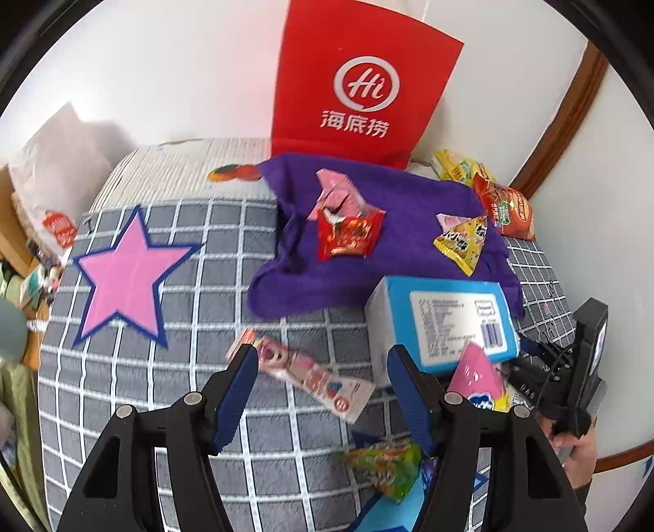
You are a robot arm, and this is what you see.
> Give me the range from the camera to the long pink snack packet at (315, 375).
0.196 m.
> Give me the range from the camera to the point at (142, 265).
0.225 m.
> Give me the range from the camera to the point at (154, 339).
0.193 m.
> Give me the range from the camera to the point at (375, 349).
0.220 m.
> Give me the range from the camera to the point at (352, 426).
0.193 m.
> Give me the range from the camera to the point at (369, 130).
0.306 m.
